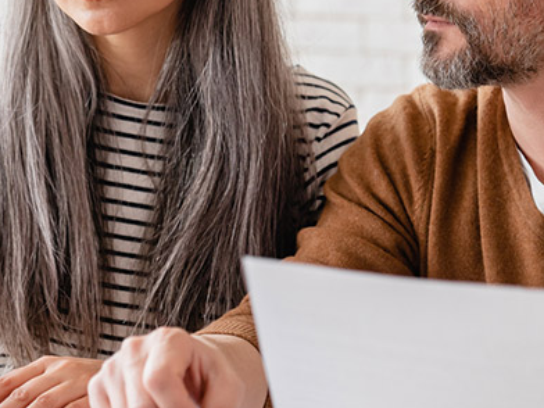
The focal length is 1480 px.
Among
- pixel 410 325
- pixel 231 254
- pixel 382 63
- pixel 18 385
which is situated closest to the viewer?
pixel 410 325

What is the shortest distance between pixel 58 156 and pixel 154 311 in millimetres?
224

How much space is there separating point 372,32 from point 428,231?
151 cm

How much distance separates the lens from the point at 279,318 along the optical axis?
1.01 metres

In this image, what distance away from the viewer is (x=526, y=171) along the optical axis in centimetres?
163

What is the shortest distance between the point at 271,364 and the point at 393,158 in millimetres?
692

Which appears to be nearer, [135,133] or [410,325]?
[410,325]

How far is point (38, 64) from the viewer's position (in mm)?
1815

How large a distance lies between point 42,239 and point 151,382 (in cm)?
62

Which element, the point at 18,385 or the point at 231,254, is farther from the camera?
the point at 231,254

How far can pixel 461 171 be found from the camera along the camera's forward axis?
5.52 ft

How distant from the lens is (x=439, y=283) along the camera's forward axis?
936mm

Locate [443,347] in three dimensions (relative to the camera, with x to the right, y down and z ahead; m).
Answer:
(0.11, 0.09, 0.95)

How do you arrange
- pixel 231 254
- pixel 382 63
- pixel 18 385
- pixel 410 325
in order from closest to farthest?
pixel 410 325 → pixel 18 385 → pixel 231 254 → pixel 382 63

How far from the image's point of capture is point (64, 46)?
5.99ft

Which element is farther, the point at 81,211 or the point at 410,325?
the point at 81,211

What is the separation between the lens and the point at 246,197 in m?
1.78

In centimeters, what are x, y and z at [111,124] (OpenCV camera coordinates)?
(-20, -10, 186)

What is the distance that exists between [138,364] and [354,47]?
78.2 inches

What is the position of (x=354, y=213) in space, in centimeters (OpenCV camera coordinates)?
(9, 1, 166)

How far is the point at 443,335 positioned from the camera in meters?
0.95

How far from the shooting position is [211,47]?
1.85m

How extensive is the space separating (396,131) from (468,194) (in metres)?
0.12
